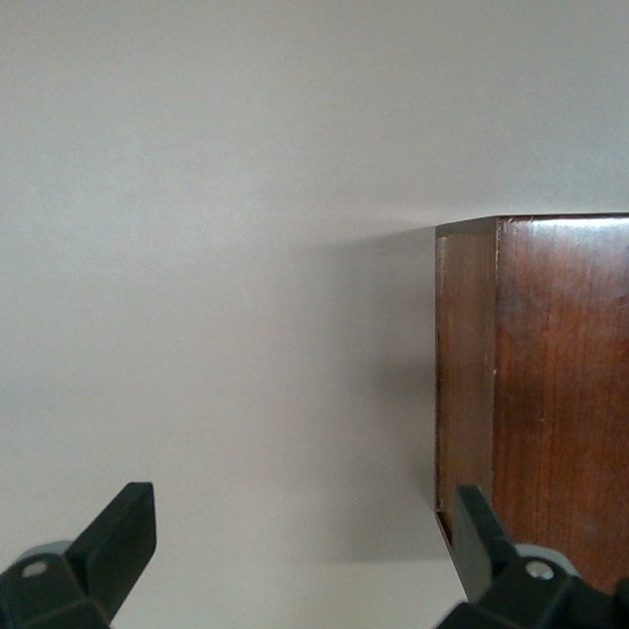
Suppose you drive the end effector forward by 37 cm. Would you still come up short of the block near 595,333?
no
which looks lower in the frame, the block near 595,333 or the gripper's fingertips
the gripper's fingertips
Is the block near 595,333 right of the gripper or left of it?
right
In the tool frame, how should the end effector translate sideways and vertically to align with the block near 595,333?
20.2 cm to the right / 3.4 cm up
